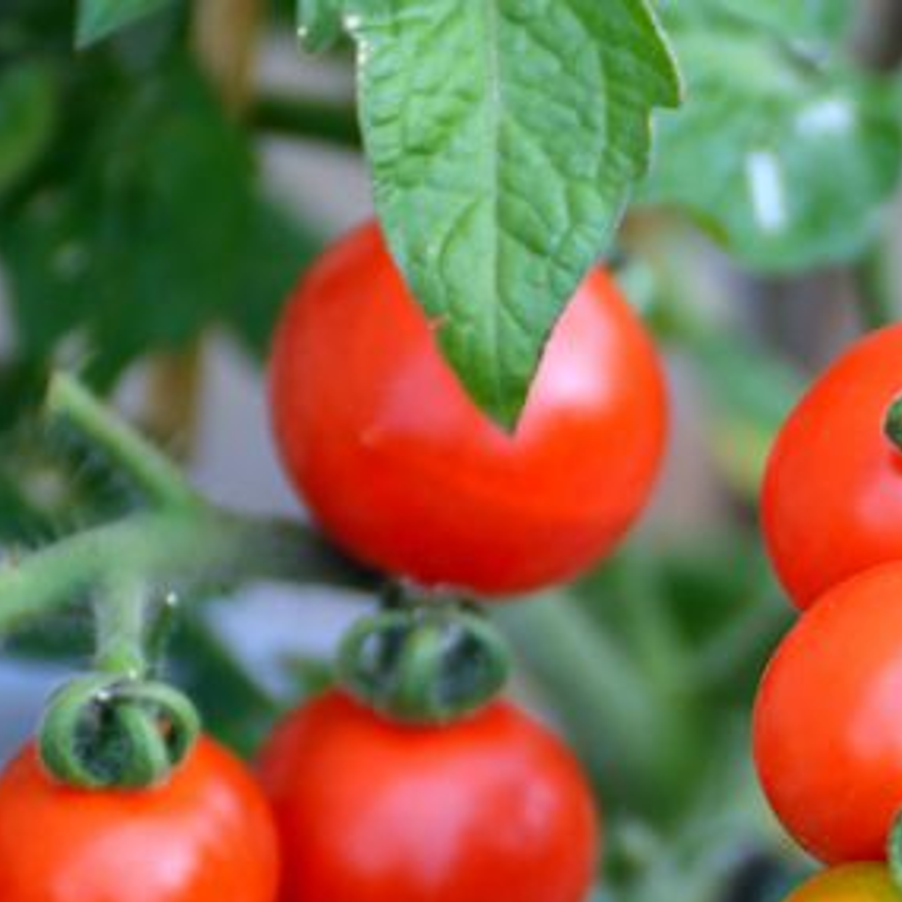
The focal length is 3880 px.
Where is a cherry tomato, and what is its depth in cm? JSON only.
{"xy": [444, 444], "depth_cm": 29.3}
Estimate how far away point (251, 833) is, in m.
0.28
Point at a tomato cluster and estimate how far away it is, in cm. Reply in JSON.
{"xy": [340, 770], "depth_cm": 30.2}
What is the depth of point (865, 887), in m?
0.24
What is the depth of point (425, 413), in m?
0.29
